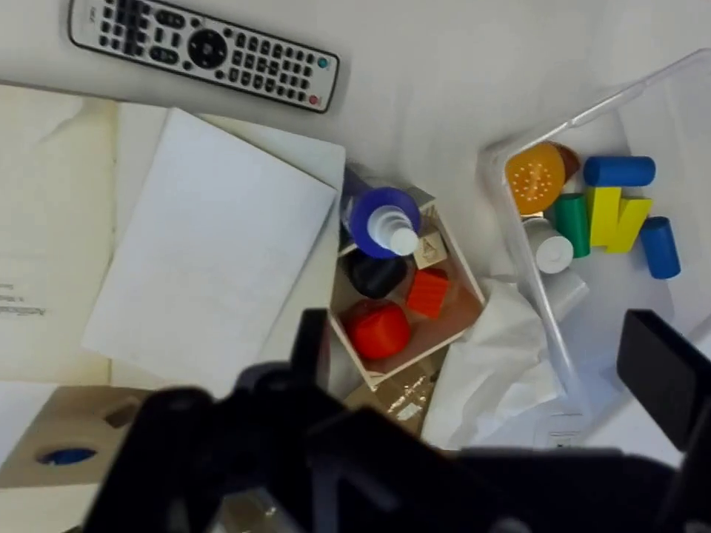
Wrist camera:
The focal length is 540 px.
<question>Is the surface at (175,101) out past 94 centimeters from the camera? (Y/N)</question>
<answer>N</answer>
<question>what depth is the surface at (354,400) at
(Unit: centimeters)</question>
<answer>around 54.0 centimeters</answer>
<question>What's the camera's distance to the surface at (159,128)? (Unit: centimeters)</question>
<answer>around 42.3 centimeters</answer>
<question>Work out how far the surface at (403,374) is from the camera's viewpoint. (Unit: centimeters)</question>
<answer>around 53.1 centimeters</answer>
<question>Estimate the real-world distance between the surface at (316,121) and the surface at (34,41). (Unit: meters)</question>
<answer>around 0.229 meters</answer>
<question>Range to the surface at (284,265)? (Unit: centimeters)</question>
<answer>around 44.9 centimeters</answer>
